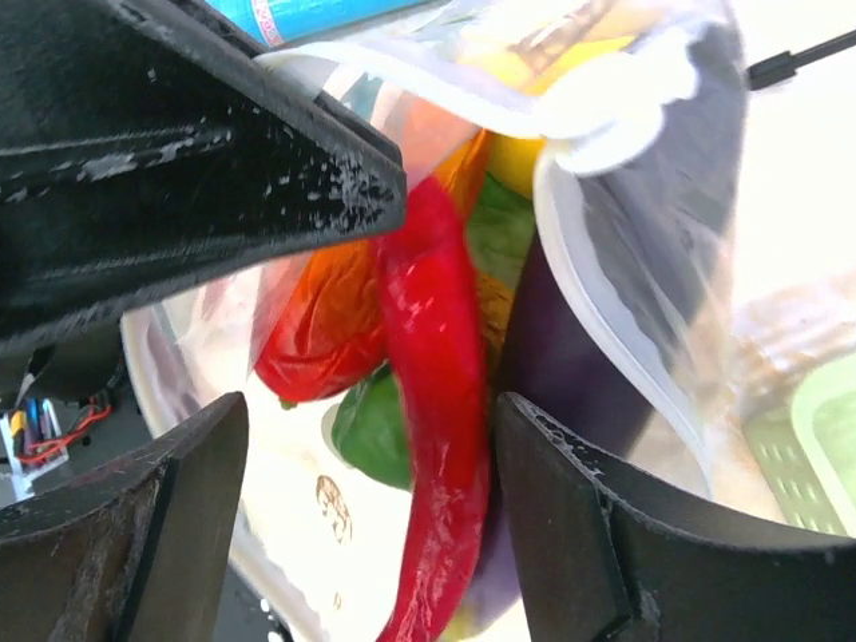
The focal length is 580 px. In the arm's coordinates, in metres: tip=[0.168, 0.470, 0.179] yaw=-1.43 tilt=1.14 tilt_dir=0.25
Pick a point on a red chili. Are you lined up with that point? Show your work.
Red chili: at (427, 286)
Where the gripper would land if it went straight down: (405, 420)
Error right in the image ~ 0.019 m
Error up in the image ~ 0.024 m
Image right, in the arm's axes = (cos(yaw), sin(yaw)) = (cos(-1.43), sin(-1.43)) = (0.140, -0.990)
Image up, in the arm's axes = (-sin(yaw), cos(yaw)) = (0.990, 0.140)
Move = error right * image right + error up * image up = 0.019 * (0.140, -0.990) + 0.024 * (0.990, 0.140) = (0.026, -0.015) m
New position = tip + move = (0.168, 0.470) + (0.026, -0.015) = (0.194, 0.455) m
Length of the move = sqrt(0.026**2 + (-0.015)**2) = 0.030 m
Lined up (within 0.02 m)? 0.030 >= 0.02, so no
